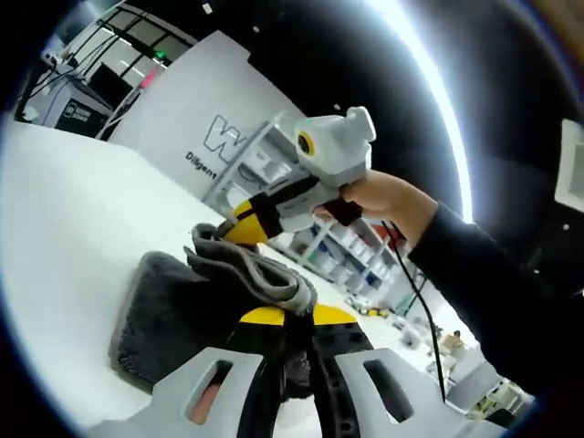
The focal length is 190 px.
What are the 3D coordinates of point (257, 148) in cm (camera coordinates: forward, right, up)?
(226.2, -46.3, 86.5)

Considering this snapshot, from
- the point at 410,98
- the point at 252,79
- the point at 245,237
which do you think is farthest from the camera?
the point at 252,79

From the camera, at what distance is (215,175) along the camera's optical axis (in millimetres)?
2542

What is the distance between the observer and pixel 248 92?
2.40m

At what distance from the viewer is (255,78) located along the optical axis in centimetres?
236.3

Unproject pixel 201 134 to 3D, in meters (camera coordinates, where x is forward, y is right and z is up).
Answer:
(2.266, -1.294, 1.151)

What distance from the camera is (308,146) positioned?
7.78 inches

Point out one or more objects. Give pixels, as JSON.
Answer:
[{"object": "desk", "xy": [72, 236]}, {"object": "towel", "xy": [182, 310]}]

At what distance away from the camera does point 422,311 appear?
439.8 cm

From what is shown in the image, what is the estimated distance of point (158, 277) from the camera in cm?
15.1

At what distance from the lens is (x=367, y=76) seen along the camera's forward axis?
5.883 ft

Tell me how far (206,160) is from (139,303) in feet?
8.89

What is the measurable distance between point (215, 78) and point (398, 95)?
248.4cm

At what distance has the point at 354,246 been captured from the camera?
3333 mm

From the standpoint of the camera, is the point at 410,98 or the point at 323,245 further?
the point at 323,245

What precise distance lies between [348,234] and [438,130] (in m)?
2.19

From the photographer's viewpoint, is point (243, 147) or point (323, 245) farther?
point (323, 245)

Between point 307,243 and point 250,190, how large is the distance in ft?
4.72
